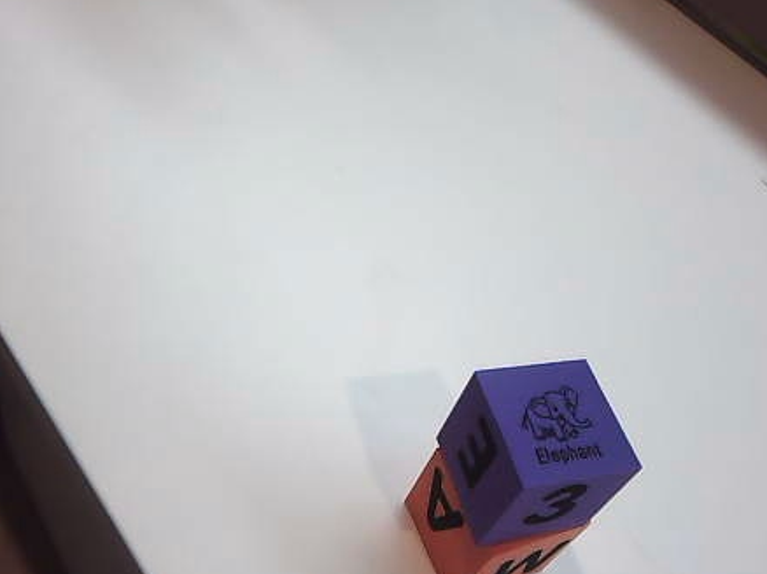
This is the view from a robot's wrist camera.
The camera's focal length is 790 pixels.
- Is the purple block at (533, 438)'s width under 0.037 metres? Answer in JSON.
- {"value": false}
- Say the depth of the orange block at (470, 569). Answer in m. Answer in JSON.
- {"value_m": 0.319}
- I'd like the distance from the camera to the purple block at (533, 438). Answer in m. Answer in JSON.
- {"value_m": 0.285}
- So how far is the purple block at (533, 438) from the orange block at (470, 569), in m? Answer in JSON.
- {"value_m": 0.070}
